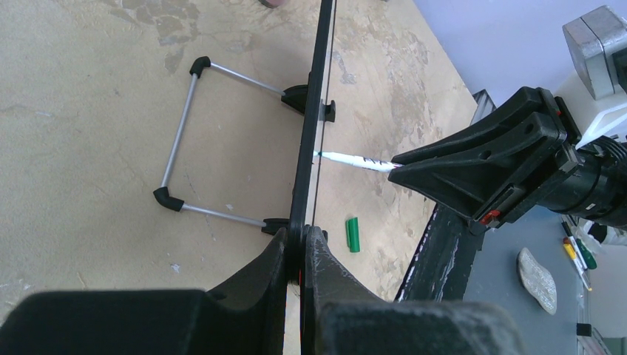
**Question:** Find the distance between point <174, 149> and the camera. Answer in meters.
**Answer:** That's 0.281 m.

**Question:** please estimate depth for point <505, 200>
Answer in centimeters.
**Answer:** About 24.6 cm from the camera.

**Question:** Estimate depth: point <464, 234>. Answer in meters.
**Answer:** Maybe 0.529 m.

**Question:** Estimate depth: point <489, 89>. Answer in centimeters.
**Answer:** Estimated at 75.3 cm.

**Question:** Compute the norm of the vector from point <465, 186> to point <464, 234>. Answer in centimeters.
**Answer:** approx 30.7 cm

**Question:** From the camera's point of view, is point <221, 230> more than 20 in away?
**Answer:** no

